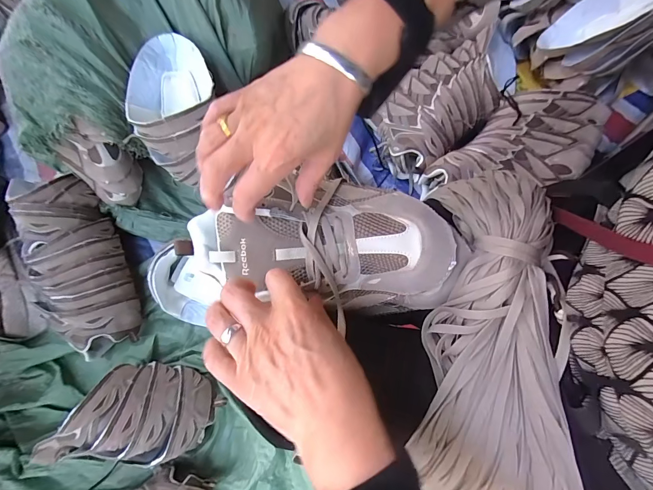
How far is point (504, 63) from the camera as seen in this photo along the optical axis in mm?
897

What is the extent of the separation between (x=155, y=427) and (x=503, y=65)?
1.21 m

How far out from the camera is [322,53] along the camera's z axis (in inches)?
8.83

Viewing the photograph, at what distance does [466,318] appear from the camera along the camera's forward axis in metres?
0.28

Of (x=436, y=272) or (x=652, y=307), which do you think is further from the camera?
(x=436, y=272)

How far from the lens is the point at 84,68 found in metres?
0.65

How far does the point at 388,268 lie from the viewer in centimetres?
30.2

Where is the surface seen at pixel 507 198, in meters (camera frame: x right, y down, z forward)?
(0.178, -0.045, 0.317)

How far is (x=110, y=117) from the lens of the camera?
66.8 centimetres

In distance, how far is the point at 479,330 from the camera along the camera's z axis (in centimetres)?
27.3

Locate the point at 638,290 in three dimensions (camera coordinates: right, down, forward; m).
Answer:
(0.181, 0.027, 0.188)

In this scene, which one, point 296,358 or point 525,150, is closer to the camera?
point 296,358

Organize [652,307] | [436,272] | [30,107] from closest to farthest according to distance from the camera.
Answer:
[652,307]
[436,272]
[30,107]

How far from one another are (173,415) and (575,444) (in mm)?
635

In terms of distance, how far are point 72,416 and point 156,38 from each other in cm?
76.8

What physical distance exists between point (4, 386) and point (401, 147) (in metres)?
1.09

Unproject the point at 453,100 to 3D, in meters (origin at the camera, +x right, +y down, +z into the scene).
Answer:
(0.297, -0.339, 0.758)

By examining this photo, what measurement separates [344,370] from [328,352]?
0.01 m

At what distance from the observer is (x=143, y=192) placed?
33.58 inches

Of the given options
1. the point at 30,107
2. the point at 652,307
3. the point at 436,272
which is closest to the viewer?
the point at 652,307

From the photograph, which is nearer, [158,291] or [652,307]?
[652,307]

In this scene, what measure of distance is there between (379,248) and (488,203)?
0.12 m

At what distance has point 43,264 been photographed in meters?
0.70
